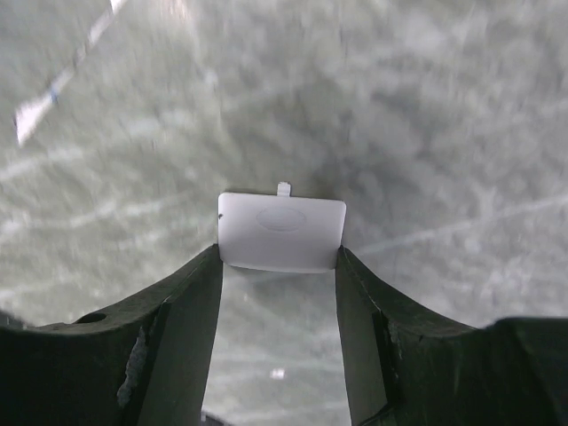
Q1. Depth reading at the spot at pixel (181, 343)?
A1. About 8.9 cm

Q2. Let me know the depth of the spot at pixel (13, 244).
A2. About 15.6 cm

Q3. Quick one: depth of the spot at pixel (100, 280)?
A3. About 16.7 cm

Q4. Work out which of the spot at pixel (354, 19) and the spot at pixel (232, 376) is closer to the camera.
A4. The spot at pixel (354, 19)

Q5. How far does the spot at pixel (140, 22) lie from the point of view of this shot?
A5. About 10.3 cm

Q6. Could you estimate how far the spot at pixel (40, 268) is from the camera?
A6. About 16.4 cm

Q7. What is the direct line distance between the spot at pixel (40, 268) and the spot at pixel (354, 19)?
A7. About 17.3 cm

